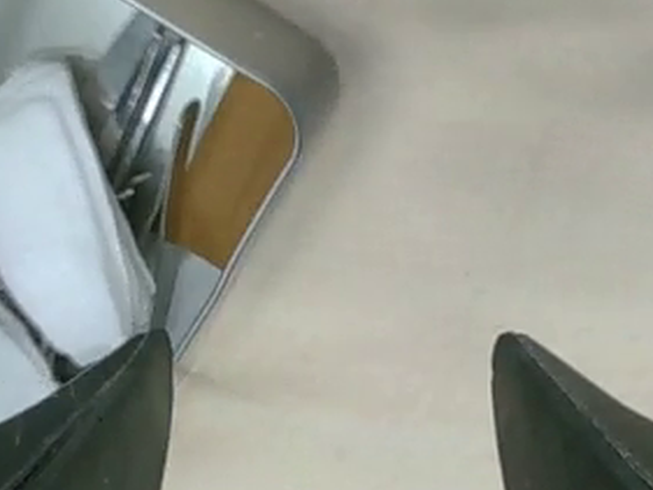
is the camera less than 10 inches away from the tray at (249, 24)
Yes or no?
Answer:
Yes.
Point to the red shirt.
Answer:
No red shirt in this image.
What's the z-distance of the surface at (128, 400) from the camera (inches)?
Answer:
4.7 inches.
